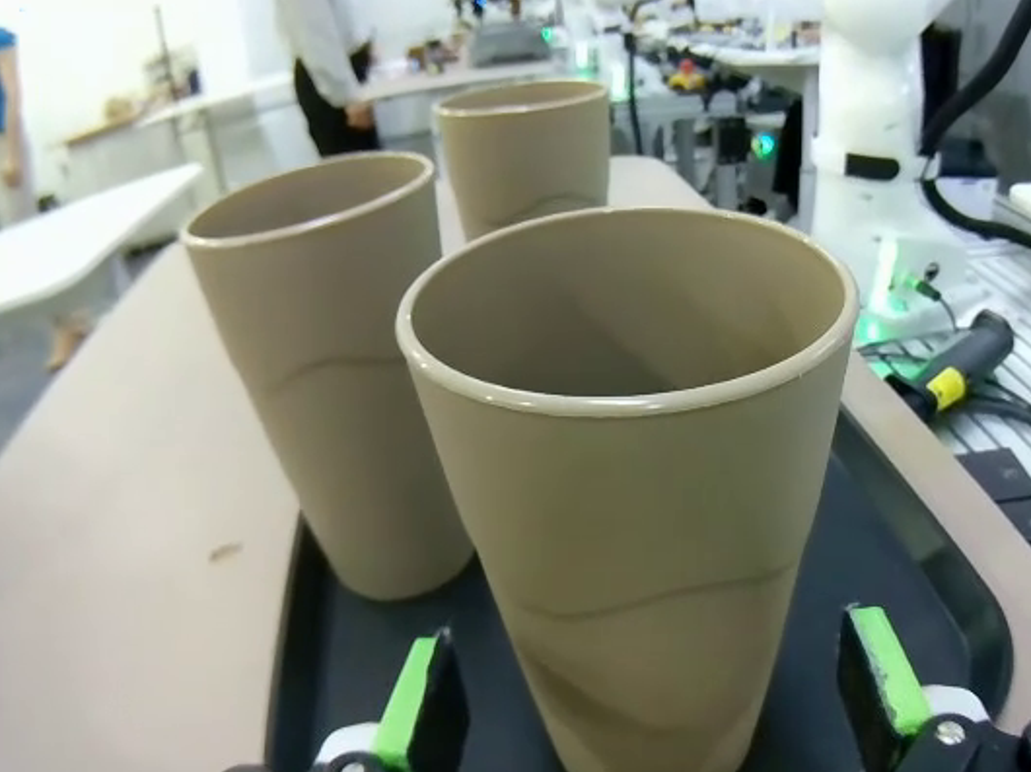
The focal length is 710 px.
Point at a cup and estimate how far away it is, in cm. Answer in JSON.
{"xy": [631, 370], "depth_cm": 18.3}
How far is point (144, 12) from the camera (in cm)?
332.6
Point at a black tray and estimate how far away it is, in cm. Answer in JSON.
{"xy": [886, 555], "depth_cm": 27.1}
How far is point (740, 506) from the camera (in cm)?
11.1
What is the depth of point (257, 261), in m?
0.18
